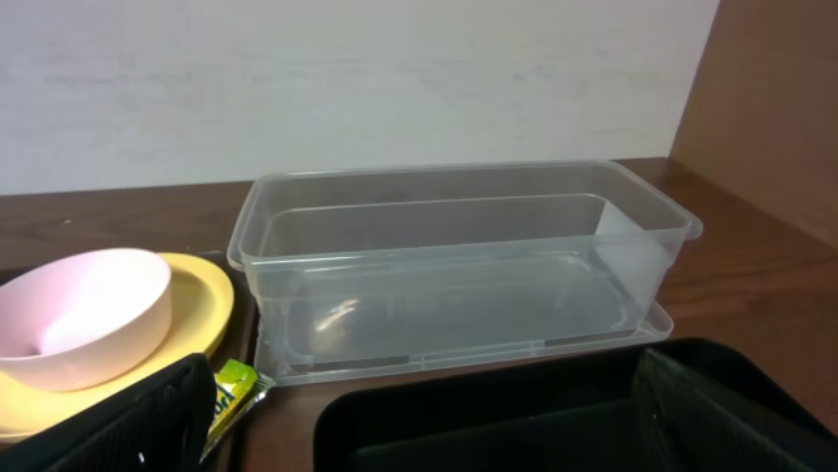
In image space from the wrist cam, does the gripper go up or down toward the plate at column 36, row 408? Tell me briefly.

Down, in the camera frame.

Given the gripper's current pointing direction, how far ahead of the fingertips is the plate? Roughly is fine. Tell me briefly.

Roughly 12 cm ahead of the tips.

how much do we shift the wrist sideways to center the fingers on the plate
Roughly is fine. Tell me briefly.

Should be 24 cm to the left.

